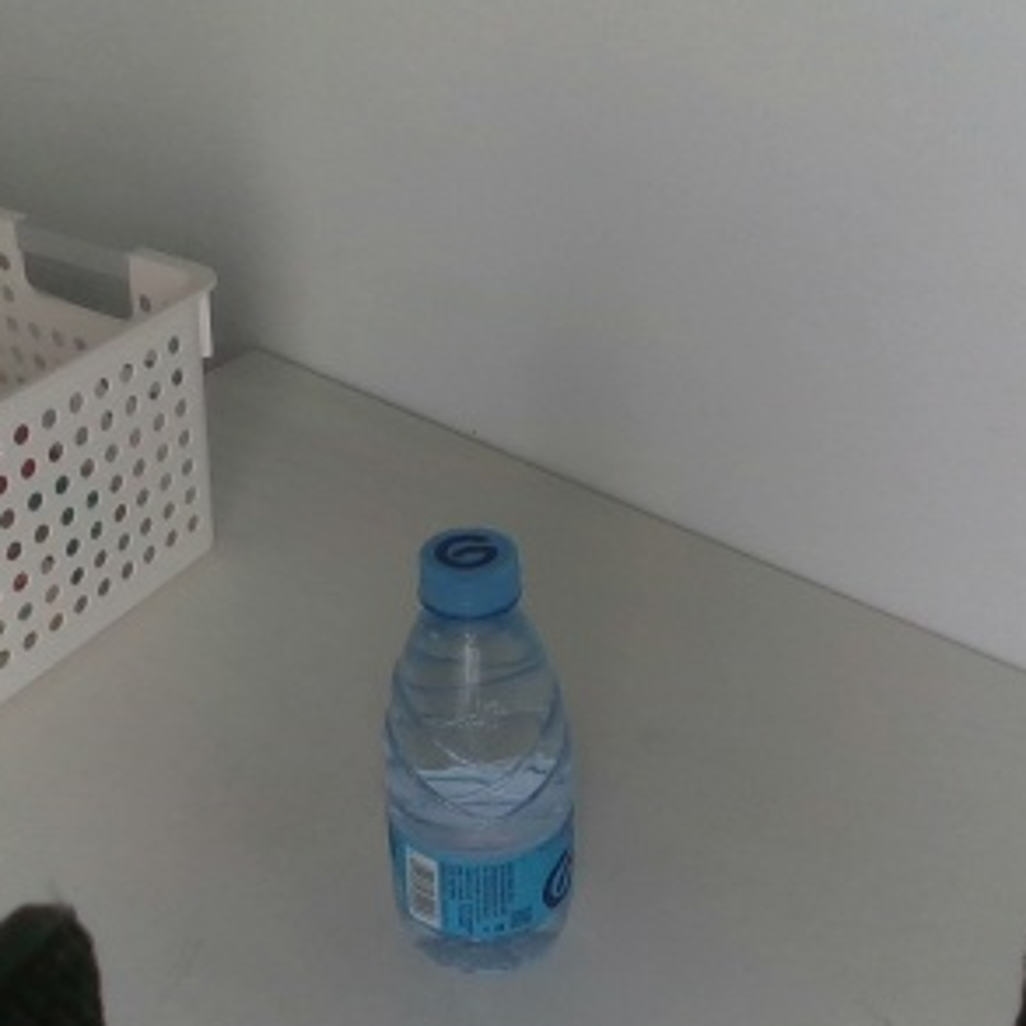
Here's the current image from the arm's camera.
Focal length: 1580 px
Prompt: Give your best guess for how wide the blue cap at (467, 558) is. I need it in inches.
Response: ~1.2 in

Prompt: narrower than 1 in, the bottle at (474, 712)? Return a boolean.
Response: false

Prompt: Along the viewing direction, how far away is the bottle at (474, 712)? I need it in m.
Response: ~0.494 m

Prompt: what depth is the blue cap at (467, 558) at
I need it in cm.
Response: ~50.5 cm

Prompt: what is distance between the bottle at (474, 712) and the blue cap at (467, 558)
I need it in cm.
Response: ~5.0 cm

